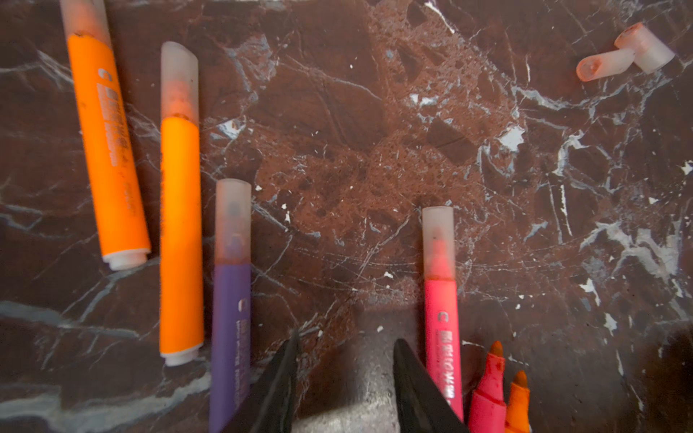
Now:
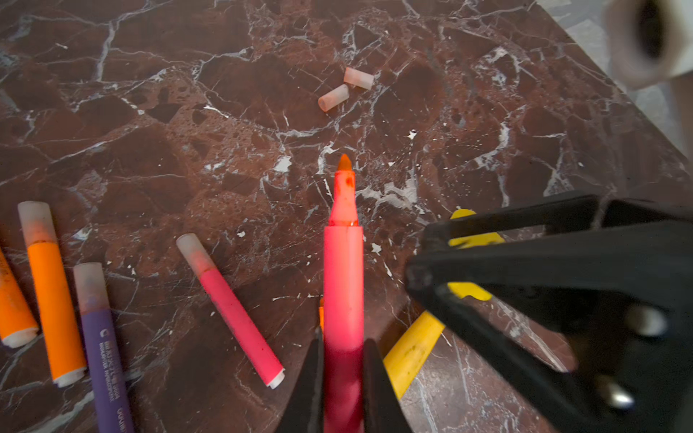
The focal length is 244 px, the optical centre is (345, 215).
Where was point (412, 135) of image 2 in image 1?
[687, 169]
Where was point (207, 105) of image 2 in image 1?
[430, 2]
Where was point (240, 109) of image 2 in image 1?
[471, 27]
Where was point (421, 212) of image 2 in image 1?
[679, 294]
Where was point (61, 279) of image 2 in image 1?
[197, 189]
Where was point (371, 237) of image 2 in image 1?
[607, 303]
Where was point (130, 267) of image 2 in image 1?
[285, 209]
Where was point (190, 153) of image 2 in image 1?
[394, 66]
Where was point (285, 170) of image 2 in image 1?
[513, 148]
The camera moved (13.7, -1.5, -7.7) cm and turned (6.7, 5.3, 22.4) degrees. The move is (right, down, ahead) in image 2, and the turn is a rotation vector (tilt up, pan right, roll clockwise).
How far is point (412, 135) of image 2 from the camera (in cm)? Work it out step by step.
Same point in image 1: (687, 169)
Lens distortion: small
Corrected for the turn = (687, 169) rotated by (-6.7, -5.3, -22.4) degrees = (586, 96)
Shift in x = 586 - 412 = 174 px
Pixels from centre = 586 - 345 = 241 px
Depth = (focal length * move right - pixels from centre * move ahead) / shift = (244 * 13.7 - 241 * (-7.7)) / 174 = (3342.8 - (-1855.7)) / 174 = 5198.5 / 174 = 29.9 cm
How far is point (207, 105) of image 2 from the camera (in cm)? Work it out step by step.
Same point in image 1: (430, 2)
Lens distortion: small, but non-square pixels can throw off triangulation
Estimated depth ≈ 26.0 cm
